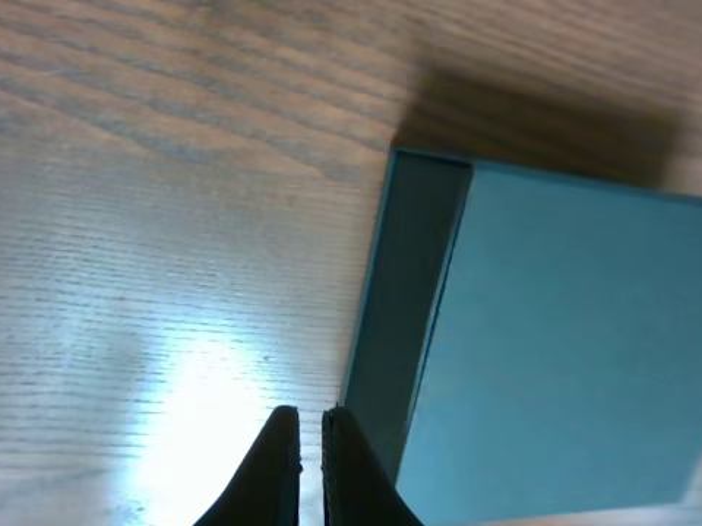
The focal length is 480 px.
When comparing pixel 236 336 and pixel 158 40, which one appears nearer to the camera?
pixel 158 40

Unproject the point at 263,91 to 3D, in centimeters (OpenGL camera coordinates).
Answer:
(-4.4, 8.6, -23.4)

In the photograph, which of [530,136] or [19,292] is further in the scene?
[530,136]

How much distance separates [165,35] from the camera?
0.699 feet

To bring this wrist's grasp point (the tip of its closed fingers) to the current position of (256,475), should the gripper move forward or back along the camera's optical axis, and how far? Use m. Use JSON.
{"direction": "back", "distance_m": 0.030}

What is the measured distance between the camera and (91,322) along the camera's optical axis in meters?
0.238

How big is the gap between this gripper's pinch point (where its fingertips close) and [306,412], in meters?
0.211

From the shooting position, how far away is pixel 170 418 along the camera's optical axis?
267mm

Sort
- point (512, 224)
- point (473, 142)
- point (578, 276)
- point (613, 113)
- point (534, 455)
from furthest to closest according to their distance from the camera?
point (613, 113)
point (473, 142)
point (534, 455)
point (578, 276)
point (512, 224)

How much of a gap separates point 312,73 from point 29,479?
0.886 ft

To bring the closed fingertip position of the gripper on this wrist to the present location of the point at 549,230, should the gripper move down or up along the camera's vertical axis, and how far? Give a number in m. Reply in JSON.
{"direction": "up", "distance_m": 0.048}

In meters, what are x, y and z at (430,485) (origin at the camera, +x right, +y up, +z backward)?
(0.038, -0.109, -0.233)

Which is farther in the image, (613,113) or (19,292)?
(613,113)

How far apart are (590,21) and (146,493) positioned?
0.383 meters

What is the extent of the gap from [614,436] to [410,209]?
170 millimetres

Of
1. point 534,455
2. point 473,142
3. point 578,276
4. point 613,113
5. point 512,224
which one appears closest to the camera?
point 512,224

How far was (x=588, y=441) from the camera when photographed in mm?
263

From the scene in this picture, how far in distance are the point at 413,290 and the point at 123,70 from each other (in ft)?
0.553

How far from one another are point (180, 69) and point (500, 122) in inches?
7.08

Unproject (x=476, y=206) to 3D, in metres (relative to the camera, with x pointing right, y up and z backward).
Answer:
(0.050, 0.023, -0.197)

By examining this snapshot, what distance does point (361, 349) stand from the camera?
280 millimetres

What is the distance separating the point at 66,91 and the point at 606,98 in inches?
11.92

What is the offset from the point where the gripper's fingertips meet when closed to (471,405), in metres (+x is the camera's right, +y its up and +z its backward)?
(0.064, -0.033, -0.133)

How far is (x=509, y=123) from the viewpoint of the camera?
0.936ft

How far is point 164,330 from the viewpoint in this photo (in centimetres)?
25.2

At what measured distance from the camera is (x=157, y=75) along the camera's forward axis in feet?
0.710

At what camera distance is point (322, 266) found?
0.893ft
